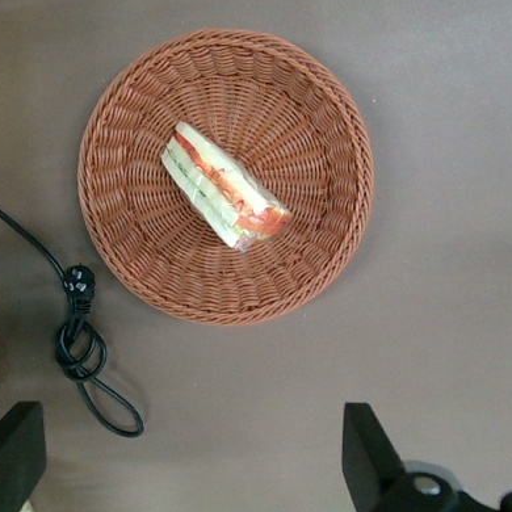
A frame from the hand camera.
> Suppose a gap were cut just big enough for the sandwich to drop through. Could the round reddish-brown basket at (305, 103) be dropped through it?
No.
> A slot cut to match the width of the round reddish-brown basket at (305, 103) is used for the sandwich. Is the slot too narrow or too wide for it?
Too wide.
